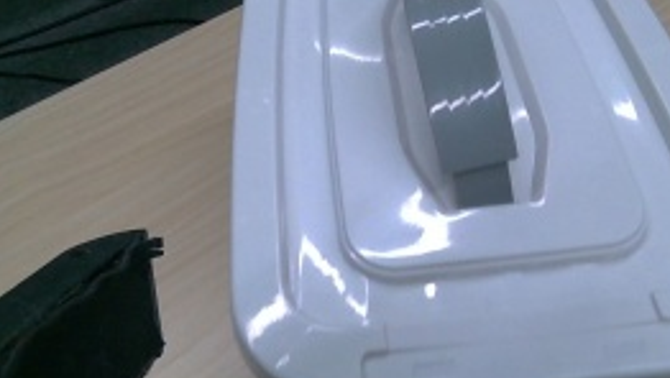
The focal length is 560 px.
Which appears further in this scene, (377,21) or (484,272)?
(377,21)

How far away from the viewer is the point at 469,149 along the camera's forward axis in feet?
0.584

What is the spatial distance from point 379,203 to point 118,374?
12.2 centimetres

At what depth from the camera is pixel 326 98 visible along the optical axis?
0.724 ft

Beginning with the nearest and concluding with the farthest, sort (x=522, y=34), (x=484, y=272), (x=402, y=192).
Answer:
1. (x=484, y=272)
2. (x=402, y=192)
3. (x=522, y=34)

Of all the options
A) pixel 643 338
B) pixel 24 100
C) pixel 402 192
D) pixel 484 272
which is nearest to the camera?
pixel 643 338

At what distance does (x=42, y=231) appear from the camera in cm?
36.0

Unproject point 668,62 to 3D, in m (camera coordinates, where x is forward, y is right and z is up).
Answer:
(0.210, 0.131, 0.050)

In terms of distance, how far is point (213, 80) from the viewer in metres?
0.428

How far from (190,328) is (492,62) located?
0.216 metres

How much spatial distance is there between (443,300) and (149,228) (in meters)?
0.239

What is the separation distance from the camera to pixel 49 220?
14.39 inches

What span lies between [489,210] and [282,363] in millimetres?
84

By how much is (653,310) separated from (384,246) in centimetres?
8.2

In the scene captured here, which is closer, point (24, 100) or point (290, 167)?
point (290, 167)

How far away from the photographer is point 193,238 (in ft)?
1.126

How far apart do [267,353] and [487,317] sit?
65 millimetres

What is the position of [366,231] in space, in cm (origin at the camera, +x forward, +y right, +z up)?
(18.1, 1.1, -1.4)

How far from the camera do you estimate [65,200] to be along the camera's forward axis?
374 mm

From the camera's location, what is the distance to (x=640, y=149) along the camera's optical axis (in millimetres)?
193

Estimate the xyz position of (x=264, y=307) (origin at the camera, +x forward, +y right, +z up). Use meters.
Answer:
(0.161, -0.020, -0.035)

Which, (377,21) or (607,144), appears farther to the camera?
(377,21)

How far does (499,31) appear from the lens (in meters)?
0.236
